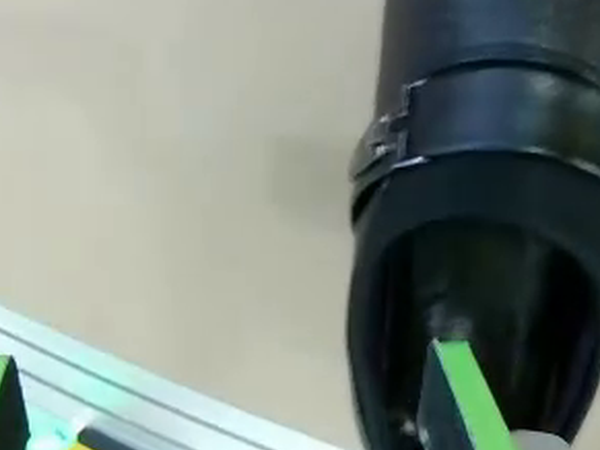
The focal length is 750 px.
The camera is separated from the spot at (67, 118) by 12 in.
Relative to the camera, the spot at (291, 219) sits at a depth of 11 in.
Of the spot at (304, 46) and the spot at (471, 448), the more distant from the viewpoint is the spot at (304, 46).
